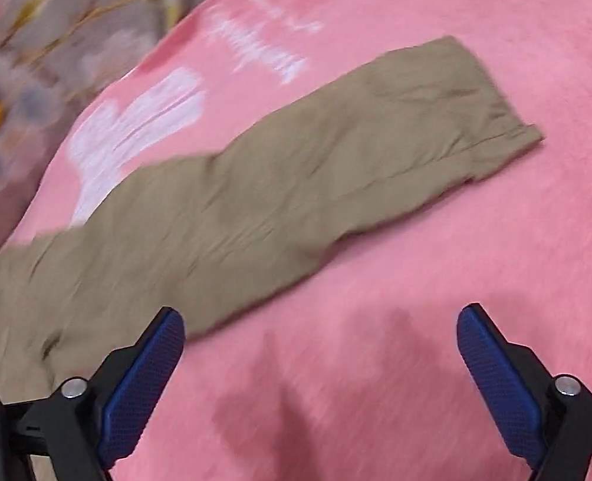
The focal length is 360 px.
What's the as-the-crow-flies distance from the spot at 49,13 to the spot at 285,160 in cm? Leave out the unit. 44.1
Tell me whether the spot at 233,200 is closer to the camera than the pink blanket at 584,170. no
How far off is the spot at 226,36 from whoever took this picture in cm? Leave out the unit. 44.9
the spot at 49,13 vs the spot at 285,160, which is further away spot at 49,13
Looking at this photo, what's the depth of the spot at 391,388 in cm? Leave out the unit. 14.6
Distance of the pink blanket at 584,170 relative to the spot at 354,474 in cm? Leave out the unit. 18.9
